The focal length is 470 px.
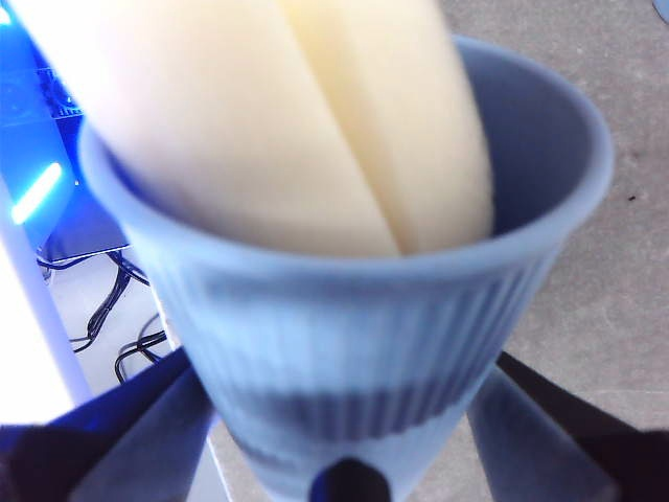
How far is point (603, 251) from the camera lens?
269 millimetres

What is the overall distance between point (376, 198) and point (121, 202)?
3.8 centimetres

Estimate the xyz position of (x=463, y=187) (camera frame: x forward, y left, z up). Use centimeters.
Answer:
(8.4, -2.2, 1.1)

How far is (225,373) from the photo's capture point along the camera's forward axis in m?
0.082

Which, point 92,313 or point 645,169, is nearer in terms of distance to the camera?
point 645,169

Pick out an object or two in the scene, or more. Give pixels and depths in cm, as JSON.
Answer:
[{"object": "cup", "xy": [345, 346], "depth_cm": 7.0}]

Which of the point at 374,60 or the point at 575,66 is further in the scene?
the point at 575,66

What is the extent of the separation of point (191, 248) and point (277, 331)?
0.057 ft

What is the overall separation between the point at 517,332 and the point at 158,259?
0.251 metres

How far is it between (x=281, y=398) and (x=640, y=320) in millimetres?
295

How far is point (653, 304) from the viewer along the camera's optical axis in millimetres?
295

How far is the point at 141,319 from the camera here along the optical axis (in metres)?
0.861

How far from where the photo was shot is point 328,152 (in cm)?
7.2

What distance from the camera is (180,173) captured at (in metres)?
0.071

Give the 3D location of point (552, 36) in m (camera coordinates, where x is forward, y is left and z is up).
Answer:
(0.216, -0.095, 0.097)

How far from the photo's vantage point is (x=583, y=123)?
0.076 meters

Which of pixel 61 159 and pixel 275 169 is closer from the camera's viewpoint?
pixel 275 169

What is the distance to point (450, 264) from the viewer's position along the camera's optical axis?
63 mm
